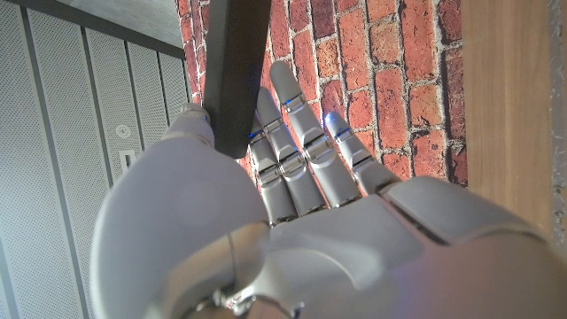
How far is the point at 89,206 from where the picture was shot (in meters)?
1.03

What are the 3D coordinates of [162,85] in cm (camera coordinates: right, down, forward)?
(-83.9, -52.2, 142.4)

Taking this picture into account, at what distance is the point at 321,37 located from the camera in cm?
55.4

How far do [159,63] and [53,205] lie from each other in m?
1.00

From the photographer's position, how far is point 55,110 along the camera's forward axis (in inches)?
37.66

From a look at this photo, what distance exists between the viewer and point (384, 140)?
0.51 meters

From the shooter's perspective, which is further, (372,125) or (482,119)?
(372,125)

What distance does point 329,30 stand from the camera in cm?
54.3

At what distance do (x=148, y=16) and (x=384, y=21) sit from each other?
1.36 metres

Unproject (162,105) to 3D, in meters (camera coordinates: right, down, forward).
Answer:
(-0.830, -0.382, 1.409)

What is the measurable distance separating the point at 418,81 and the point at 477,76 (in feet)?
0.37

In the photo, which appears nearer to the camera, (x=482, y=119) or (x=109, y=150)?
(x=482, y=119)

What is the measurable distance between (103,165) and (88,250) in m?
0.41

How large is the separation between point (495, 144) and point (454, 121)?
14.9 centimetres

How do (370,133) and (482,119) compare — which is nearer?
(482,119)

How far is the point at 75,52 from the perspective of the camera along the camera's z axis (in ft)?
3.40

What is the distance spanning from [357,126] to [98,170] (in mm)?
1319

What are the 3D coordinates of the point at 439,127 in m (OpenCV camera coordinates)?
(0.372, -0.079, 0.456)

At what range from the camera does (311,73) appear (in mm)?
579

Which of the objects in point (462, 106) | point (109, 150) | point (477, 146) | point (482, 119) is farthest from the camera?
point (109, 150)

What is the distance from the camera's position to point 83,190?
3.342ft

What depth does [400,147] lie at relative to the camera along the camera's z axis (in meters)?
0.50

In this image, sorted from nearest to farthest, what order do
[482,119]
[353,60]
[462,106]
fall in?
[482,119], [462,106], [353,60]
